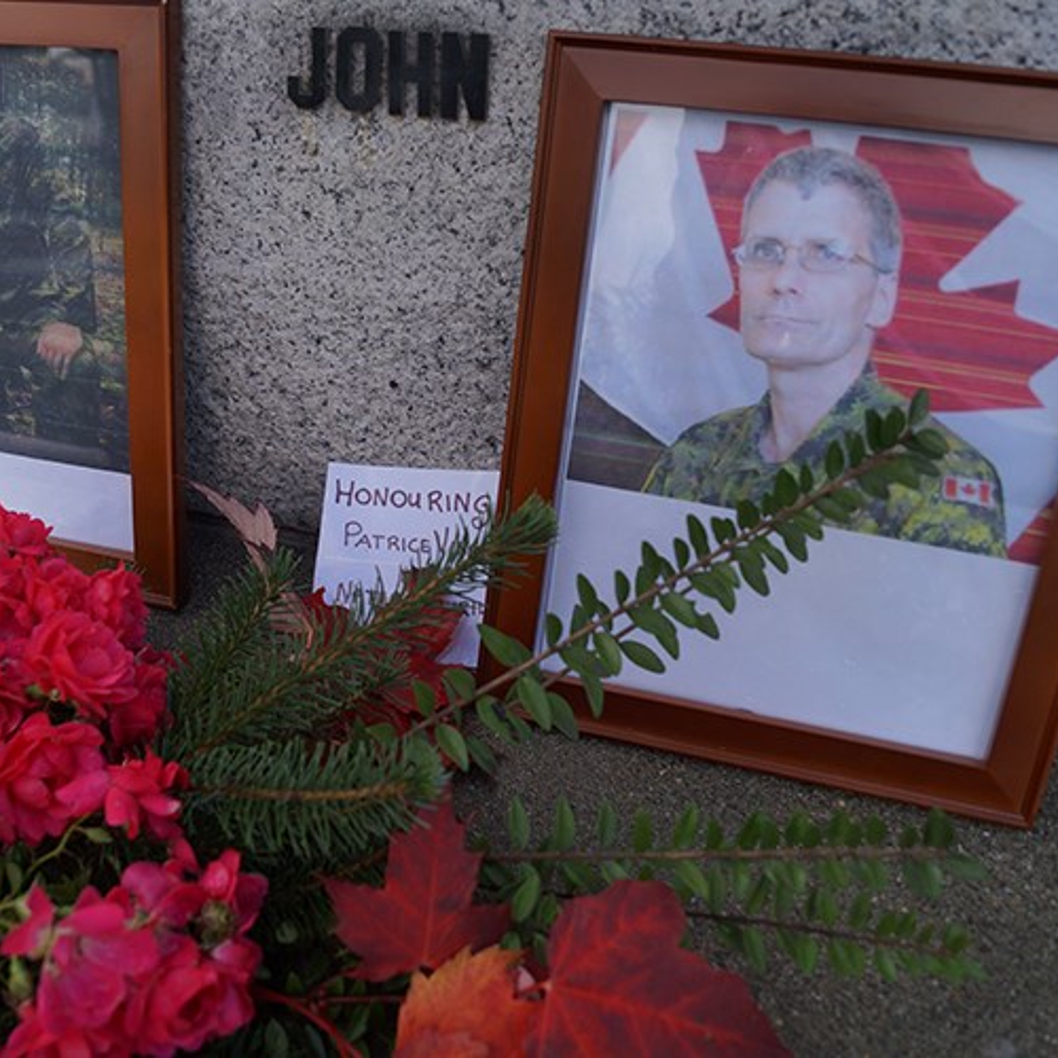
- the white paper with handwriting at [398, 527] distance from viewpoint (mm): 849
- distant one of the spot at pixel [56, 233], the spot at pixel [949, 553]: spot at pixel [56, 233]
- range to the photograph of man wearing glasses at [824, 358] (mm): 731
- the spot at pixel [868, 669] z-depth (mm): 749
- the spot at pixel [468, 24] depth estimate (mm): 777
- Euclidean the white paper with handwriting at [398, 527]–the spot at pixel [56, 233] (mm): 229
